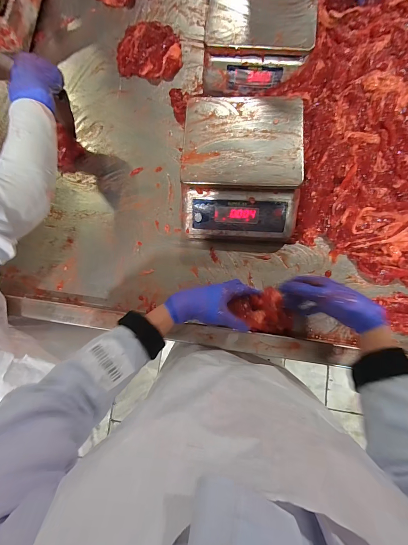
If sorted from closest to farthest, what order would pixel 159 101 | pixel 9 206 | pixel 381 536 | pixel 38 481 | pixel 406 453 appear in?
1. pixel 381 536
2. pixel 38 481
3. pixel 406 453
4. pixel 9 206
5. pixel 159 101

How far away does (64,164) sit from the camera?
63.3 centimetres

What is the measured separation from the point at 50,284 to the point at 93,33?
0.673 metres

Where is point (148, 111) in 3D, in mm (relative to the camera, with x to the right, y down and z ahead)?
(-137, -396, 660)

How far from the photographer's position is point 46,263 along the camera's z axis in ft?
1.923

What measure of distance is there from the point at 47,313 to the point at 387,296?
0.672 m

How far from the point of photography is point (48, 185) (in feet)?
1.427

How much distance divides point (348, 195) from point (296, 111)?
0.188 meters

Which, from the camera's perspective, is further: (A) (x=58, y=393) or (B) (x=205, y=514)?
(A) (x=58, y=393)

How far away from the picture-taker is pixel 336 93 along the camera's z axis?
55.6 centimetres

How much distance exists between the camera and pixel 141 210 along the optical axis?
60.3cm

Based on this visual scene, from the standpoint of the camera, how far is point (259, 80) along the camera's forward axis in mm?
592

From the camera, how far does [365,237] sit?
20.81 inches

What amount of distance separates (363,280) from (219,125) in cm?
41.6

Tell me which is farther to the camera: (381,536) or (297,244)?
(297,244)

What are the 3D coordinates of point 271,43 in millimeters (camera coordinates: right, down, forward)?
(136, -462, 541)

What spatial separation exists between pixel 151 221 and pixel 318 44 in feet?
1.827

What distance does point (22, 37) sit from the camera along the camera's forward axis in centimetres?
67.6

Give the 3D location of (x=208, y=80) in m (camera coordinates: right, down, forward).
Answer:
(0.010, -0.437, 0.610)

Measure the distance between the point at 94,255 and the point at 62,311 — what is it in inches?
5.36

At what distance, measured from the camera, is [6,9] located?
63.2 centimetres

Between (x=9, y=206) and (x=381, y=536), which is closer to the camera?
(x=381, y=536)

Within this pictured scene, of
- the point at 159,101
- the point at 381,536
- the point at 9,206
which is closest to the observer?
the point at 381,536
